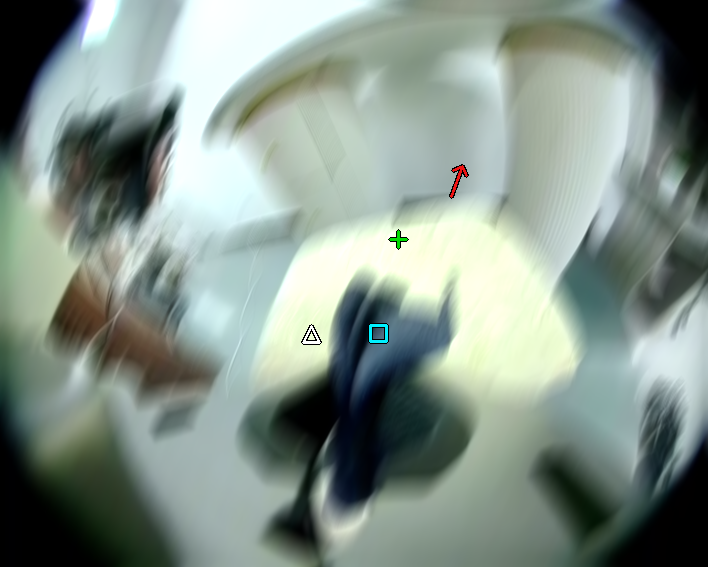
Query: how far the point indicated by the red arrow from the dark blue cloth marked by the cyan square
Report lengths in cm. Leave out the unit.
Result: 88.2
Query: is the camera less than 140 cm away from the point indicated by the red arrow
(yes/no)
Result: Yes
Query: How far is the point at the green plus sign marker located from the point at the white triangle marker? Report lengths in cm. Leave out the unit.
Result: 16.0
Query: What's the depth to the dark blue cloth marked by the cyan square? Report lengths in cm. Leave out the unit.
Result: 9.5
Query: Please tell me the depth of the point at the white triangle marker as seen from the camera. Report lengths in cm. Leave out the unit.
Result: 17.2
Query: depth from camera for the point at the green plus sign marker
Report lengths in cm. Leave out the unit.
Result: 21.5
